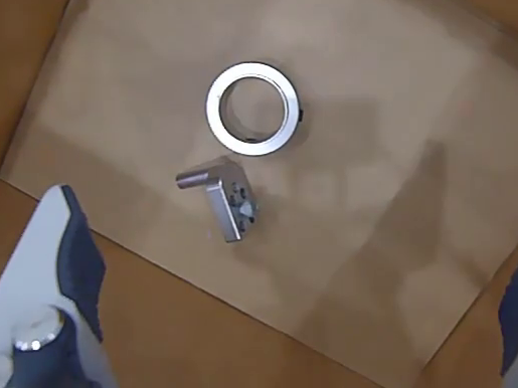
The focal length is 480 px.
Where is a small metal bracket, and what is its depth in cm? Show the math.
Pixel: (230, 197)
Endpoints: (200, 165), (251, 224)
Span in pixels = sqrt((251 - 200)**2 + (224 - 165)**2) = 78 px
Physical span ~ 4.2 cm
Depth = focal length * physical span / span in pixels = 480 * 4.2 / 78 = 25.8 cm
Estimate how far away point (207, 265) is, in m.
0.287
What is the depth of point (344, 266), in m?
0.285
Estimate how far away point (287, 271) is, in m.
0.286
